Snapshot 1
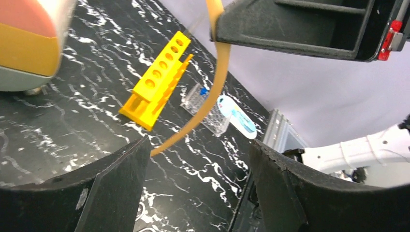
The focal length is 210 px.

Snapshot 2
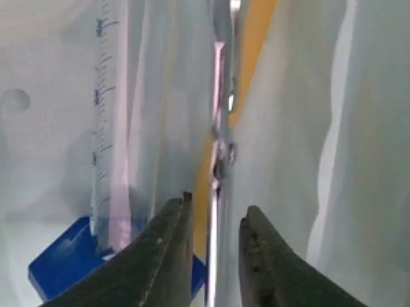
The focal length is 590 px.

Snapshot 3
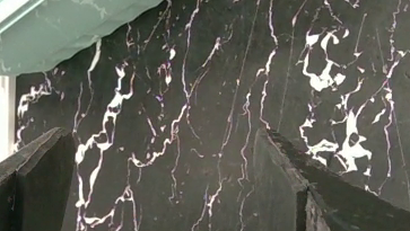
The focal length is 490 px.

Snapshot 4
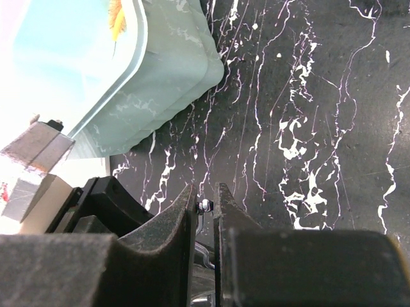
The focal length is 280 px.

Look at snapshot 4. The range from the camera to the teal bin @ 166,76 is 27cm.
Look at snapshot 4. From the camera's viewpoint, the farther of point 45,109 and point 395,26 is point 45,109.
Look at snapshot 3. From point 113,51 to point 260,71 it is 16cm.
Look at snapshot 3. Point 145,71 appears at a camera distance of 43cm.
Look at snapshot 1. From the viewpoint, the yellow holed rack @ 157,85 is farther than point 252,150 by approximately 27cm.
